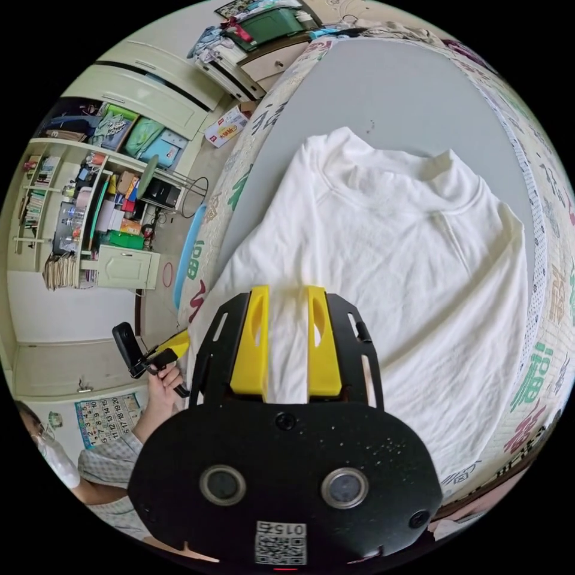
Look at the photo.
<question>If you stretched a string from the spot at (x=166, y=267) straight to the spot at (x=158, y=250), how long would it be?</question>
<answer>~0.5 metres</answer>
<question>Work out how far the spot at (x=173, y=253) is from the camera's viewpoint.</question>
<answer>~1.6 metres</answer>
<question>What's the depth to the spot at (x=166, y=267)?</question>
<answer>~1.6 metres</answer>
<question>What distance separates the spot at (x=194, y=180) from the camera?</question>
<answer>~1.5 metres</answer>
<question>Work out how far the spot at (x=158, y=250) is from the camera's viewpoint.</question>
<answer>~1.8 metres</answer>
